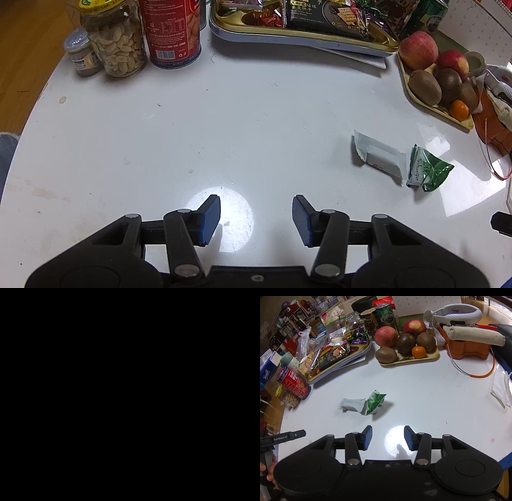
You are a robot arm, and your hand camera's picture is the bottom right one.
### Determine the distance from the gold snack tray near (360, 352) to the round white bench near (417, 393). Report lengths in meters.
0.225 m.

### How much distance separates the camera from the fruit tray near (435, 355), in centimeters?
30.5 cm.

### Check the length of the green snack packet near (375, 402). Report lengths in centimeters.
5.6 cm.

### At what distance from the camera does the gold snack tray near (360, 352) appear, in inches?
14.0 in.

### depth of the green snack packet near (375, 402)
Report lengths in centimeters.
26.5 cm.

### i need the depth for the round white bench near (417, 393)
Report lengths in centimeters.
27.9 cm.

